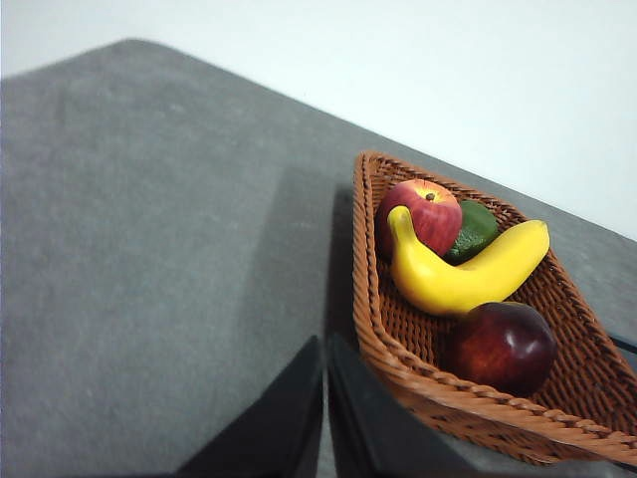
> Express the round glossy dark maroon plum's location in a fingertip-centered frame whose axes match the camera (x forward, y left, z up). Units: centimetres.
(14.8, -10.5, -3.5)
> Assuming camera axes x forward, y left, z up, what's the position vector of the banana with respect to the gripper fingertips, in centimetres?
(19.6, -8.2, -0.5)
